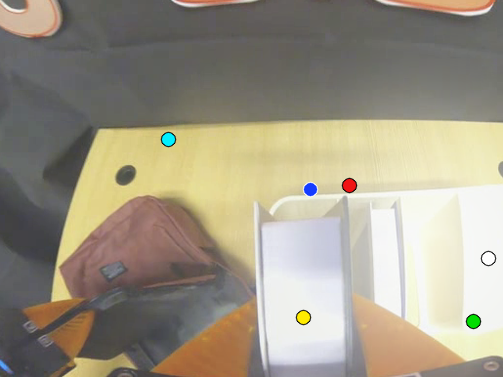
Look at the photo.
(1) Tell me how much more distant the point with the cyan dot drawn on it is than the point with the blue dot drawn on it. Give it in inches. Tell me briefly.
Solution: 4.3 inches behind.
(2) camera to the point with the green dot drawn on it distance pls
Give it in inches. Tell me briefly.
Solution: Depth: 11.6 inches.
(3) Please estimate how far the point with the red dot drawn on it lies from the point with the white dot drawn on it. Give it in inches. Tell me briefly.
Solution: About 12.3 inches, straight-line.
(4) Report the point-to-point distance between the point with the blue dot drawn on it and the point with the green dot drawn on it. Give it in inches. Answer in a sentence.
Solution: I get 15.4 inches.
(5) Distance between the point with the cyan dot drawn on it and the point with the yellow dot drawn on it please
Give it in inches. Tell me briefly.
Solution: Roughly 25.4 inches.
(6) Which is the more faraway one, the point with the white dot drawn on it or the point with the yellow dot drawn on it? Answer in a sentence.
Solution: The point with the white dot drawn on it is farther.
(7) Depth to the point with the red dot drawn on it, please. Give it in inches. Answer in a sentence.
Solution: I'd say 22.8 inches.
